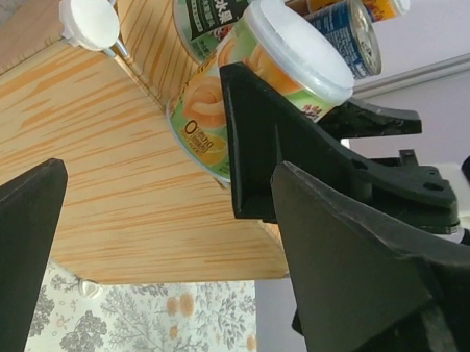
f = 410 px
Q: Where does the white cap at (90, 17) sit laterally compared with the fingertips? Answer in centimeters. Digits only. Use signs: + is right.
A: -4.2
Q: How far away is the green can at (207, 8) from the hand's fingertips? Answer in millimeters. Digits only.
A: 180
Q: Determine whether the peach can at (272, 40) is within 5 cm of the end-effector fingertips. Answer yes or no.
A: No.
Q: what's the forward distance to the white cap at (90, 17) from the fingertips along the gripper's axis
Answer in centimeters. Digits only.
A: 10.2
